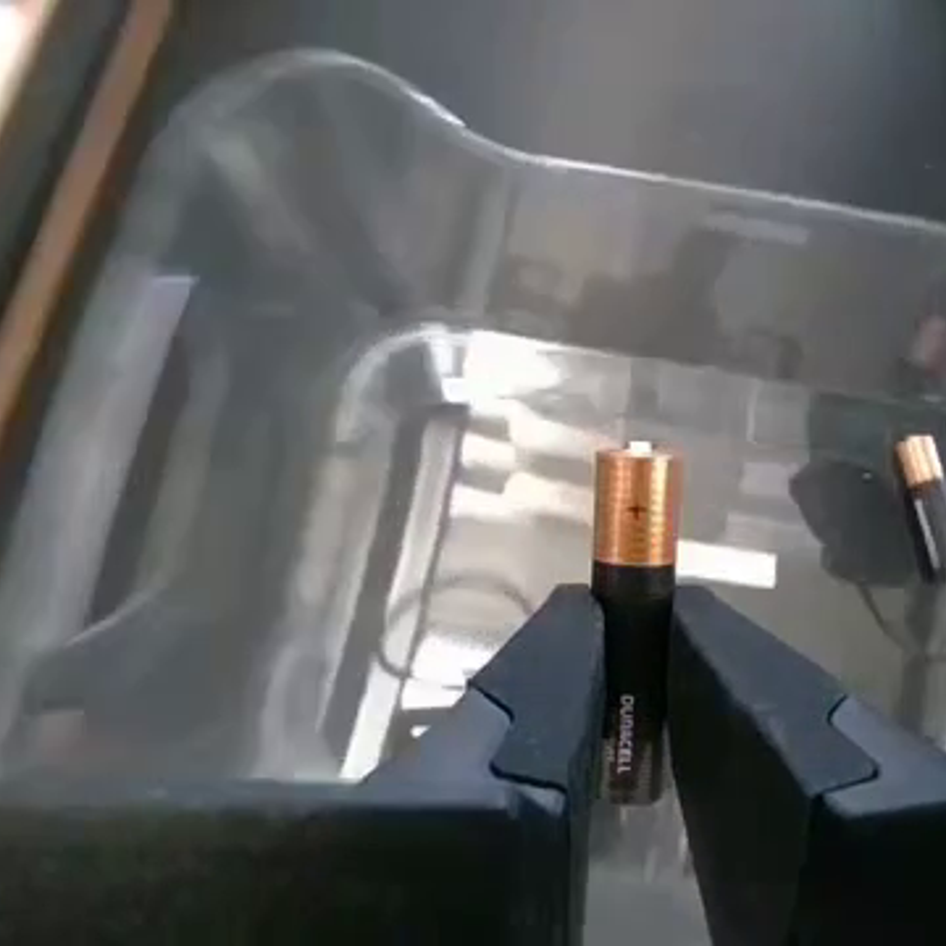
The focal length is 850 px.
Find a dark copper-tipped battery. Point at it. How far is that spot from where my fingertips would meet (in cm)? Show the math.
Where the fingertips would meet: pixel (633, 630), depth ≈ 11.0 cm
Dark copper-tipped battery: pixel (637, 471), depth ≈ 10.2 cm
Ahead = object depth - fingertip depth = 10.2 - 11.0 = -0.8 cm
Right of the fingertips ≈ 0.0 cm
Down from the fingertips ≈ -2.0 cm
Total distance = √(ahead² + right² + down²) = √((-0.8)² + 0.0² + (-2.0)²) = 2.2 cm
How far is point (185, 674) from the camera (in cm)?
23.5
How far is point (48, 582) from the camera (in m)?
0.243
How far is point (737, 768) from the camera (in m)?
0.076
